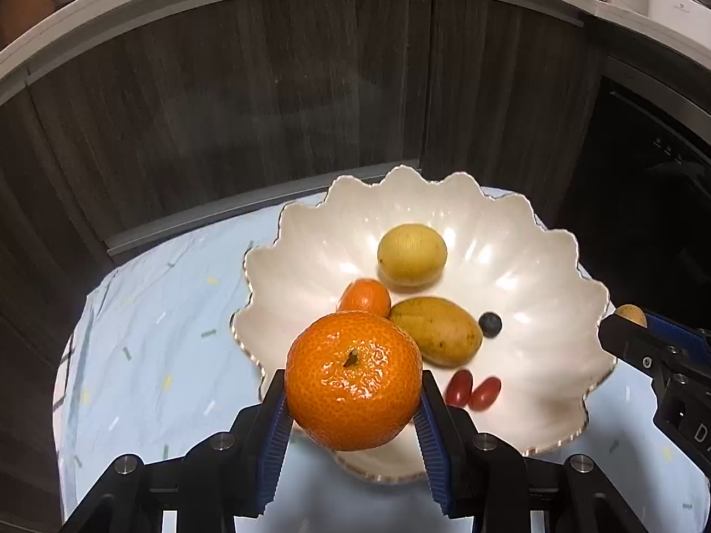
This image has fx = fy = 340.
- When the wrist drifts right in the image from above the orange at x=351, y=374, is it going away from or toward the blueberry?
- Toward.
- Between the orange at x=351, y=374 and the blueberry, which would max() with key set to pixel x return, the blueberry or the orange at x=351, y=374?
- The blueberry.
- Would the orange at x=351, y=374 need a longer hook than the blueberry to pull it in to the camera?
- No.
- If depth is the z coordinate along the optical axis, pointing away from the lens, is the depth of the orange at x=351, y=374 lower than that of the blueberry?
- Yes.
